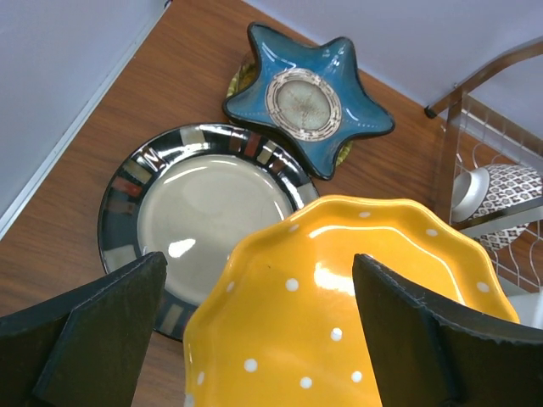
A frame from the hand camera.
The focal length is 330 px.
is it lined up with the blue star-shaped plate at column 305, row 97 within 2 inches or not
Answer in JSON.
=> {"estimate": false}
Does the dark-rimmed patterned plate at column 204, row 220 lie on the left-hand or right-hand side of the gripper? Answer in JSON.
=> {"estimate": "left"}
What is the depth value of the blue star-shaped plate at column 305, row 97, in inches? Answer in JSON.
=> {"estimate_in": 16.8}
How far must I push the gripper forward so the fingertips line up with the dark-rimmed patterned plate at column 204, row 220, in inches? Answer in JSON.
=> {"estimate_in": 5.2}
